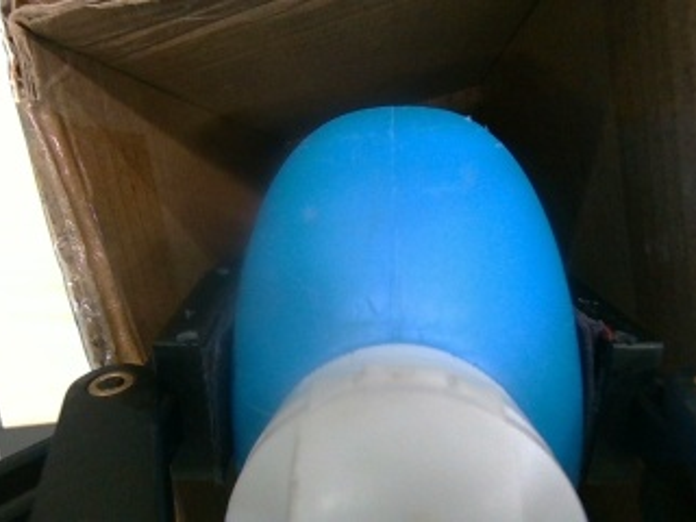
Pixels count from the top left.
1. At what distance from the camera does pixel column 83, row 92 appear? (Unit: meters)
0.079
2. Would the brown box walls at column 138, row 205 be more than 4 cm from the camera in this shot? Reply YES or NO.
YES
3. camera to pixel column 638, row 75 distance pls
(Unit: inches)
3.1
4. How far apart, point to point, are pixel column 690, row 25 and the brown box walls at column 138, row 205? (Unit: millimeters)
94
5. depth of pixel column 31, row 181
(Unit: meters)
0.270
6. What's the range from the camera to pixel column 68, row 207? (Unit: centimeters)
7.2
